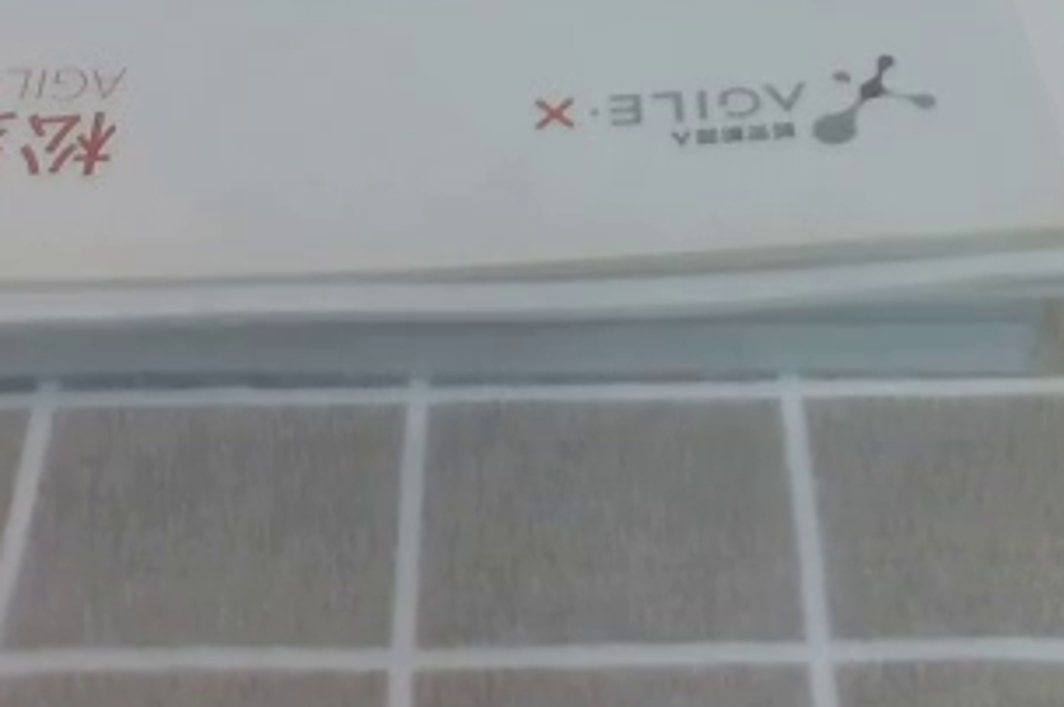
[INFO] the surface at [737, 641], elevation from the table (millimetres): 0
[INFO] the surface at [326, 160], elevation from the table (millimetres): 17
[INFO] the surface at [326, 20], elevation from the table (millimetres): 17
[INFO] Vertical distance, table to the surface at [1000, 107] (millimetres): 19
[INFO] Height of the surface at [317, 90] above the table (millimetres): 17
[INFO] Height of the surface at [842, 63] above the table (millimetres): 18
